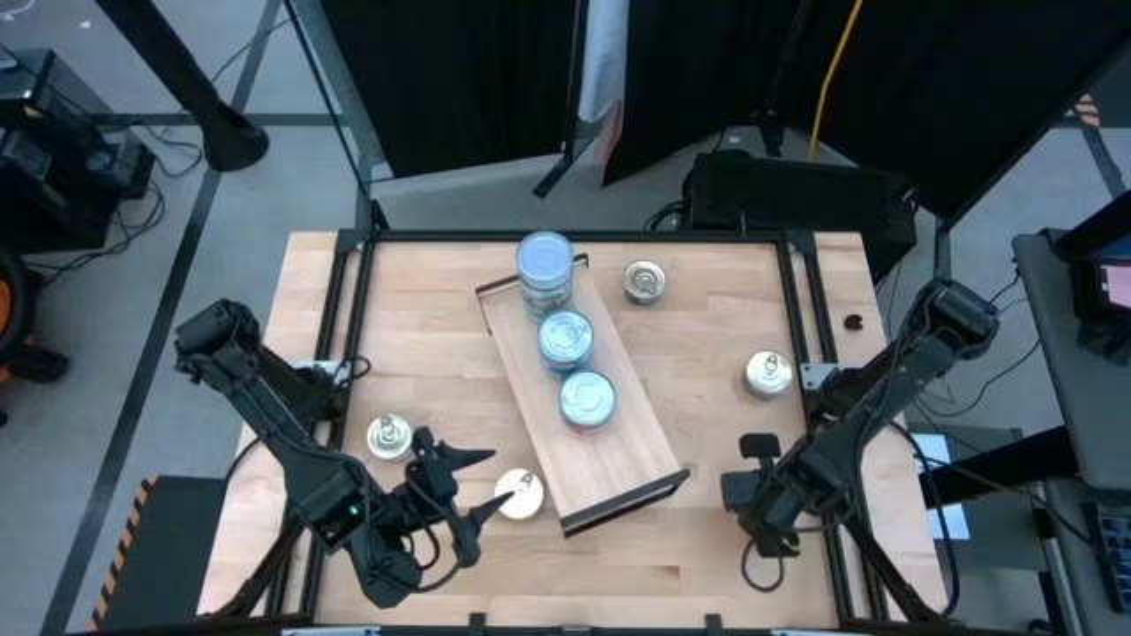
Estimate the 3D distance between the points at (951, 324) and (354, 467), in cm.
73.0
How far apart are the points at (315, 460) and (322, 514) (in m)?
0.059
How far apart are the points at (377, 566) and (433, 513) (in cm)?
9.7
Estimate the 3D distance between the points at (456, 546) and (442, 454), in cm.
11.9
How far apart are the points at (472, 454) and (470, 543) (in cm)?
12.0
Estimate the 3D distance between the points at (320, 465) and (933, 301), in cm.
74.7
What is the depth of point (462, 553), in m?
0.659
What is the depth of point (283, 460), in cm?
61.7
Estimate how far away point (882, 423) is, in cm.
67.8
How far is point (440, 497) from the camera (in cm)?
63.9
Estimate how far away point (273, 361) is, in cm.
78.4
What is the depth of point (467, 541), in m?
0.663
